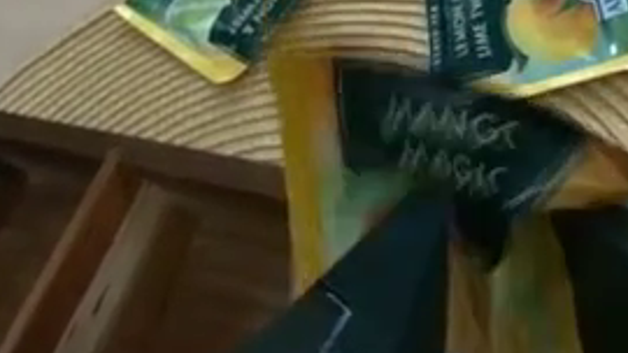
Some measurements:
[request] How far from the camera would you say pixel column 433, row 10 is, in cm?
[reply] 23.9 cm
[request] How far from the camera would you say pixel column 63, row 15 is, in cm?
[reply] 33.3 cm
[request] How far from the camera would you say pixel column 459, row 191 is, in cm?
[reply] 9.6 cm
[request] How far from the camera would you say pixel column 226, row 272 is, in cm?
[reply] 22.4 cm
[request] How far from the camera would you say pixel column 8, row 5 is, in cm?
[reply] 35.4 cm
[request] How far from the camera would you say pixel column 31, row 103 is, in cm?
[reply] 31.2 cm
